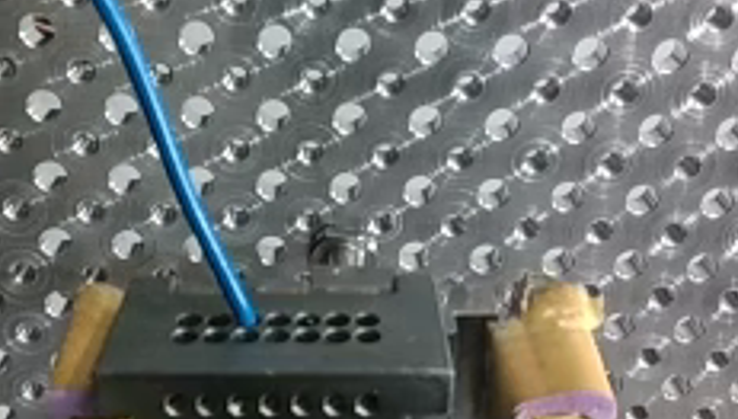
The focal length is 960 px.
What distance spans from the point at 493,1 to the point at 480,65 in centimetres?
1.6

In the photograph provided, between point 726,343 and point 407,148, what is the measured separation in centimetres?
11.1

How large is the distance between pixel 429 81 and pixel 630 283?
8.3cm

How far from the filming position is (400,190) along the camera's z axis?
0.852 feet

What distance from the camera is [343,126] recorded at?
251mm

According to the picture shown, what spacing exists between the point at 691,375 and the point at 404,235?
0.317 feet

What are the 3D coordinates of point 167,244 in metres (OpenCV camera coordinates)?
(-0.056, 0.010, 0.264)

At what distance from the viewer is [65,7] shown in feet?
0.77

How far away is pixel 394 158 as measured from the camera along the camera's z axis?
0.26 m

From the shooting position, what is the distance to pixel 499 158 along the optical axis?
0.26 m

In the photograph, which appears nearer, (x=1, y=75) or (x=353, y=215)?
(x=1, y=75)

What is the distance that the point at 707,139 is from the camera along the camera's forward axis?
25.6 centimetres

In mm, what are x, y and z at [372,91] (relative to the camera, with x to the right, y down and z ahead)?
(1, -31, 247)

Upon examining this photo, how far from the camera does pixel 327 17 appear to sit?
238 mm

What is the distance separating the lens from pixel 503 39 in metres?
0.24

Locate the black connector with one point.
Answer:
(269, 353)

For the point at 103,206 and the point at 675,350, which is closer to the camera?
the point at 103,206

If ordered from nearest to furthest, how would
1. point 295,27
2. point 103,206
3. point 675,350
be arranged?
point 295,27, point 103,206, point 675,350
